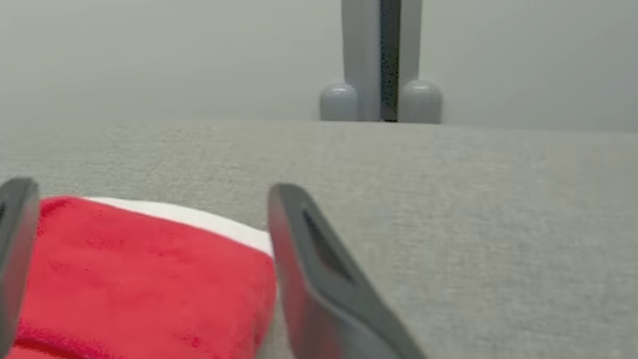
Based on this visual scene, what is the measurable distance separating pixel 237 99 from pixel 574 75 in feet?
1.033

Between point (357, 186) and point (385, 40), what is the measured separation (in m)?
0.368

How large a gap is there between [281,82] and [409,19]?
13.7cm

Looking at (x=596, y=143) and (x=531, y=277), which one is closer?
(x=531, y=277)

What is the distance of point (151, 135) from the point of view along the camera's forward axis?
1.134ft

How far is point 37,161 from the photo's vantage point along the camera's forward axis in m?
0.321

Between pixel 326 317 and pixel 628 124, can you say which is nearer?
pixel 326 317

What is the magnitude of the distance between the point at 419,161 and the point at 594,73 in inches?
13.99

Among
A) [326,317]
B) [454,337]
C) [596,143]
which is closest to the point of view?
[326,317]

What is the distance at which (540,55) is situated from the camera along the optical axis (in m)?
0.589

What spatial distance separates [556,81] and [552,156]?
12.79 inches

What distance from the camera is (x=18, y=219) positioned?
0.279ft

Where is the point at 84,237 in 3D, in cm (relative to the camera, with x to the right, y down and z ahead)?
(-7.6, 1.9, 18.3)

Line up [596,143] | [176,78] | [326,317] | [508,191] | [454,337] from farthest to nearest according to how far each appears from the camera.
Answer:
[176,78]
[596,143]
[508,191]
[454,337]
[326,317]

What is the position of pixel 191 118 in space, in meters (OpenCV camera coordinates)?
(-0.145, -0.072, 0.668)

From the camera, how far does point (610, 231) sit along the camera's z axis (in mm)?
253

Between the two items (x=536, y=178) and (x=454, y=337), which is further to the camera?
(x=536, y=178)

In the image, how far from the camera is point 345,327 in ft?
0.264

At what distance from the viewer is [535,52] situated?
58.7cm

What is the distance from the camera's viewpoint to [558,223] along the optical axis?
0.842 ft

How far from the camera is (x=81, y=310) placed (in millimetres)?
159

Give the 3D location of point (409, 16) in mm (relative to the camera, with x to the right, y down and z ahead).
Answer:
(80, -154, 588)

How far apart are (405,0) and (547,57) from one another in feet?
0.435
